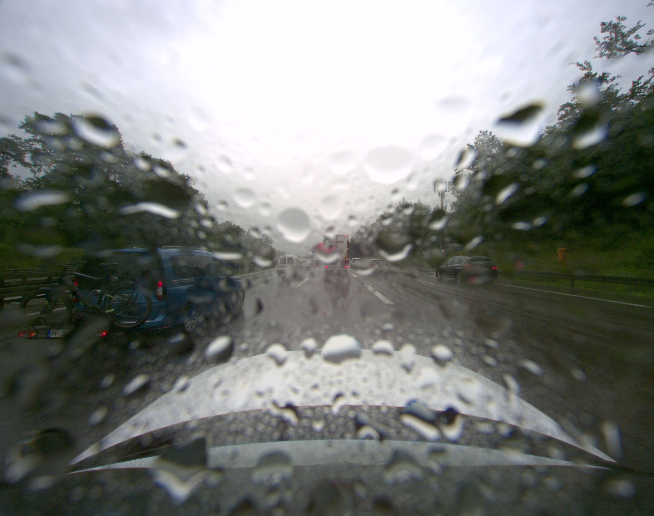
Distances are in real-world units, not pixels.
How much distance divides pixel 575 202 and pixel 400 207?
54407 mm

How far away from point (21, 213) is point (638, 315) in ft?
217

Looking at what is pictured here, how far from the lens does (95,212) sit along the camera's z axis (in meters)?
43.4

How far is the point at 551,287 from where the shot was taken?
12.7 m

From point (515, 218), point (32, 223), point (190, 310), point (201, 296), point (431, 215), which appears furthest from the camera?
point (431, 215)

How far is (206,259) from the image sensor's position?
5.83 m

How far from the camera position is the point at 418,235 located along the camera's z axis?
57287 mm

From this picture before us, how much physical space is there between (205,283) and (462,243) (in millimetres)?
61625

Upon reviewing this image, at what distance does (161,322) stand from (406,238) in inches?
2229

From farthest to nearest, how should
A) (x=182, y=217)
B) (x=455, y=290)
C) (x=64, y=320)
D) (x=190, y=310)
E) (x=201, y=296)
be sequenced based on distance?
(x=182, y=217)
(x=455, y=290)
(x=201, y=296)
(x=190, y=310)
(x=64, y=320)

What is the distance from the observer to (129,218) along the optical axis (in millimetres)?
51473

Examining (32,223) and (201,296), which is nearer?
(201,296)

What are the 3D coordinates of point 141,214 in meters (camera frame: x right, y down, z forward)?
(-42.57, -9.24, 54.85)

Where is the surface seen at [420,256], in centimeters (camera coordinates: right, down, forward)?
(2006, -6, 5498)

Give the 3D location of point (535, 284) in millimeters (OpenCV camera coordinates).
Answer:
(11625, 1560, 13938)

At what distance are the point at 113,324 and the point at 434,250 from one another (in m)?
56.8

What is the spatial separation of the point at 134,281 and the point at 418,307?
6.88m

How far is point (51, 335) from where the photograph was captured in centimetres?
323

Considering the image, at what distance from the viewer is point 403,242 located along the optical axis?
58460 millimetres

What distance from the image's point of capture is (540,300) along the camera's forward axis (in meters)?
8.34

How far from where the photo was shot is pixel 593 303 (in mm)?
7723

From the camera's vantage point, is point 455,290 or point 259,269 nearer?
point 455,290

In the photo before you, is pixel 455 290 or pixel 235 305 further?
pixel 455 290
